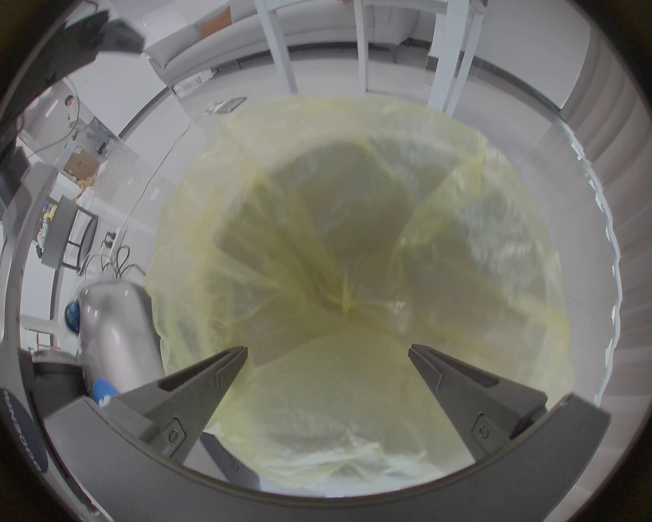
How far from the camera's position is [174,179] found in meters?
0.51

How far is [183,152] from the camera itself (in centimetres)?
56.1

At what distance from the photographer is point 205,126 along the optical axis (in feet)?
1.95

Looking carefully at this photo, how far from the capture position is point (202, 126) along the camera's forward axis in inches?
23.75

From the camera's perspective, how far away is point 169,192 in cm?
49.2
